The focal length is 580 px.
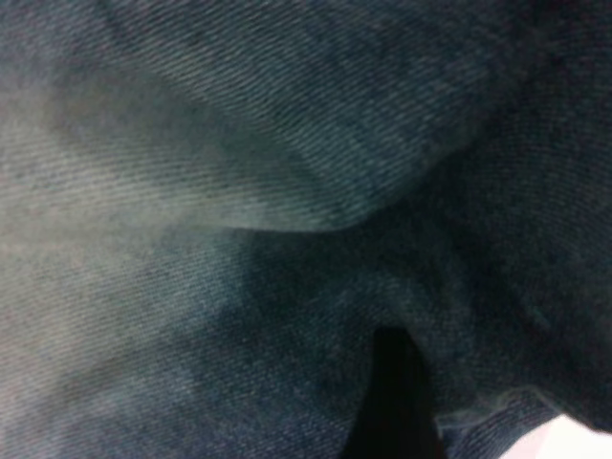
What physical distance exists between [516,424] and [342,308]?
4.0 cm

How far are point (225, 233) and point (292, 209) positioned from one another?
1.9 cm

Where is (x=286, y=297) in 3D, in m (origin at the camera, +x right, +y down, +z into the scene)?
(-0.006, 0.014, 0.128)

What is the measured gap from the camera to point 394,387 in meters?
0.100

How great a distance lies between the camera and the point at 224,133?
0.119m

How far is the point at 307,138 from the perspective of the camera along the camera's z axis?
4.59 inches

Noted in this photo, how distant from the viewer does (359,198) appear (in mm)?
117

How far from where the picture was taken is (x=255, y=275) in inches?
5.12

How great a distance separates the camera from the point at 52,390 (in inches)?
5.14

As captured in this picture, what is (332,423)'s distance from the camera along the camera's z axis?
12.3 cm

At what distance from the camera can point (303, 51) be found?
0.365 ft

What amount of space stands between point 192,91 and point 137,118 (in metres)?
0.012

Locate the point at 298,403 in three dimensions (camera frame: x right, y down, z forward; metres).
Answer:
(-0.003, 0.036, 0.125)

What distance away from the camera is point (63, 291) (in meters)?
0.131

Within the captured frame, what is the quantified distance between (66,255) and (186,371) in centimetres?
3.7

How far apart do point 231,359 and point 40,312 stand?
44mm

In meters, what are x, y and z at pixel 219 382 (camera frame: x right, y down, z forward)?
(-0.020, 0.032, 0.128)

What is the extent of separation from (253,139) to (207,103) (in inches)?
0.46
